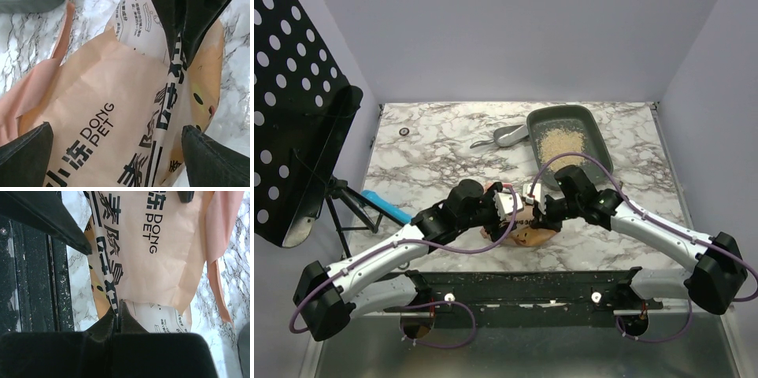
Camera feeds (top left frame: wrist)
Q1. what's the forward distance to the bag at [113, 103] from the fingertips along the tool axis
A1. 1.1 inches

